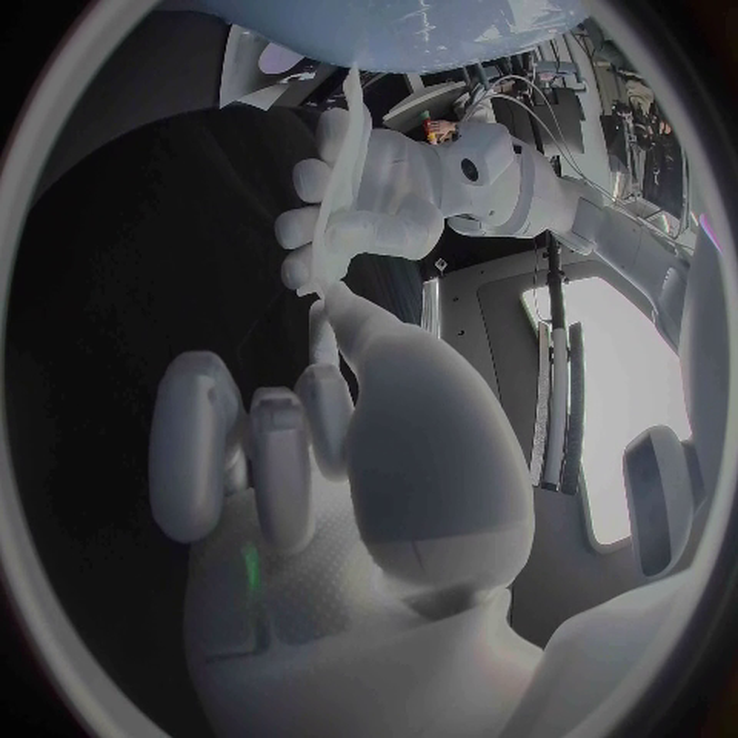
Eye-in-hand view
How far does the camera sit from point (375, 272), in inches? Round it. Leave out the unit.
56
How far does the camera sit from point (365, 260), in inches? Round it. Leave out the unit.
51
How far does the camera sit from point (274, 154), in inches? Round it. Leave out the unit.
25
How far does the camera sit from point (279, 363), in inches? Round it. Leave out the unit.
24
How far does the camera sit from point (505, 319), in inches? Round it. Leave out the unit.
66
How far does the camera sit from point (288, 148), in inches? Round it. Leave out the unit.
28
